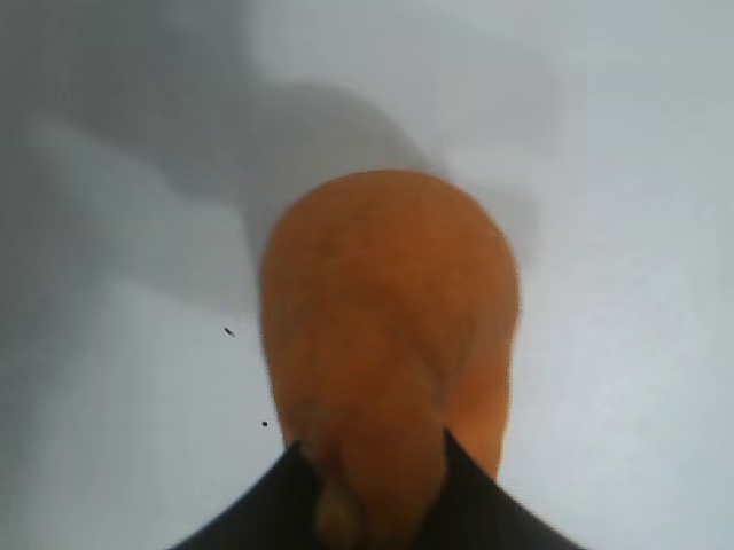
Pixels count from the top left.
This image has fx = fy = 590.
**What is the true 3D distance from the point at (664, 387) to the point at (147, 363), in cm? Return JSON.**
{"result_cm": 21.9}

**Report the depth value at the point at (268, 23). In cm, please. Return JSON.**
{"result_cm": 24.2}

**Is the point at (463, 521) nearer the camera than the point at (664, 387), or is it the reverse? Return JSON.**
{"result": "point at (463, 521)"}

**Guess how far the point at (166, 368) is from the lens. In cm, please. Return JSON.**
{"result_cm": 25.9}

**how far the point at (166, 368) from the point at (606, 374)
In cm, please. Return JSON.**
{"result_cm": 18.6}

**How far does the point at (606, 374) lie from the point of view of this shot, in cm? Return JSON.**
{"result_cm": 24.3}

**Say whether the point at (147, 363) is located less than 10 centimeters from the camera that shot this. Return JSON.**
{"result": false}

**Straight-line distance, the point at (463, 521) to the point at (553, 474), in cm? Return JSON.**
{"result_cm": 19.8}

